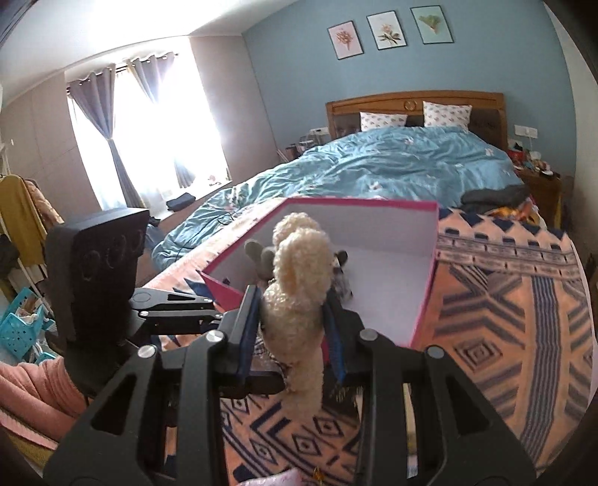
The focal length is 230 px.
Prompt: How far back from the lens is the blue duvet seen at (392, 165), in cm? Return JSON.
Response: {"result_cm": 95.8}

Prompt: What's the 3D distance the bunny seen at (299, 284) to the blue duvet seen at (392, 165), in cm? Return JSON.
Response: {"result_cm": 104.6}

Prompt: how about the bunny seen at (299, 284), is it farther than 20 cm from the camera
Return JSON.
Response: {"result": false}

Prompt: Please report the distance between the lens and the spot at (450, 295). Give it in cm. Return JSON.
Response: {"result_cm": 26.5}

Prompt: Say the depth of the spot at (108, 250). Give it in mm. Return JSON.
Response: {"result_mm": 106}

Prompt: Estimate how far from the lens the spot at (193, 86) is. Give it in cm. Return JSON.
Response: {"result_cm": 204.6}

